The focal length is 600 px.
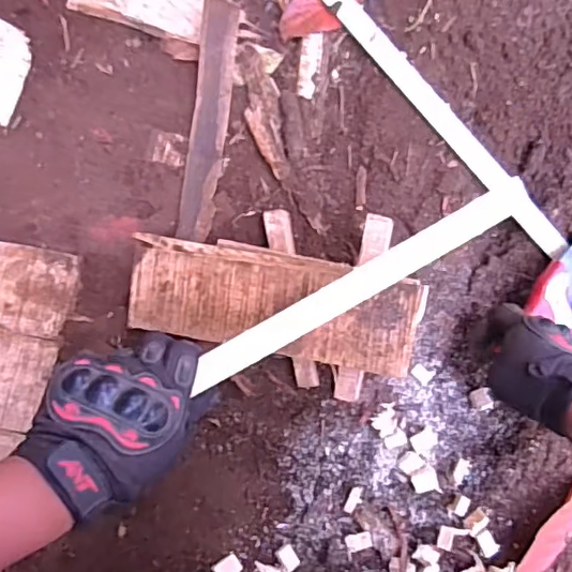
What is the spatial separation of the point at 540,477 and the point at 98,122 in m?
0.613

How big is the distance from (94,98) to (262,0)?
22.2cm

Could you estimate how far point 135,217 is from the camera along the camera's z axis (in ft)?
2.143

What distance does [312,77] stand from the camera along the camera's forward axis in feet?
2.289

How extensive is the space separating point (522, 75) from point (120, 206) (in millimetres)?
489

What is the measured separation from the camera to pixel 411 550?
23.76 inches

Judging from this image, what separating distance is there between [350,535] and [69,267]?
39.6 centimetres

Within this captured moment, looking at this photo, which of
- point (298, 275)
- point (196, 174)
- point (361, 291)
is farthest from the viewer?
point (196, 174)

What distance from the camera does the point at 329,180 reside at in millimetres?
679

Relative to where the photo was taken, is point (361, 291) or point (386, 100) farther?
point (386, 100)

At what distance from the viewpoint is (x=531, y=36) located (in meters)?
0.739

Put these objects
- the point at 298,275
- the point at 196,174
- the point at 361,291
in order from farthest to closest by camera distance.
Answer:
the point at 196,174 → the point at 298,275 → the point at 361,291

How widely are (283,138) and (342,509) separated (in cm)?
40.2

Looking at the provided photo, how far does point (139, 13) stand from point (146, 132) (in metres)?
0.132

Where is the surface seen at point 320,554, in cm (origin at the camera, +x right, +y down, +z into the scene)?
(3.7, 28.1, 61.2)

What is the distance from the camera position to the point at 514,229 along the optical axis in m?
0.697

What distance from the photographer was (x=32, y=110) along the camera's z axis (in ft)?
2.180

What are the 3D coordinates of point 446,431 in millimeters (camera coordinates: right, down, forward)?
(175, 158, 631)

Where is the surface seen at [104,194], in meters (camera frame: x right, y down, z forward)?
(-0.184, -0.093, 0.656)

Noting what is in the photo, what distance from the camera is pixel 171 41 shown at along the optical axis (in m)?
0.688

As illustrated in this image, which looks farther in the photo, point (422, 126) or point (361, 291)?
point (422, 126)

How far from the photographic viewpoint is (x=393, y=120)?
69.5 centimetres

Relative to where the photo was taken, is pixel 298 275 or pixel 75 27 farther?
pixel 75 27
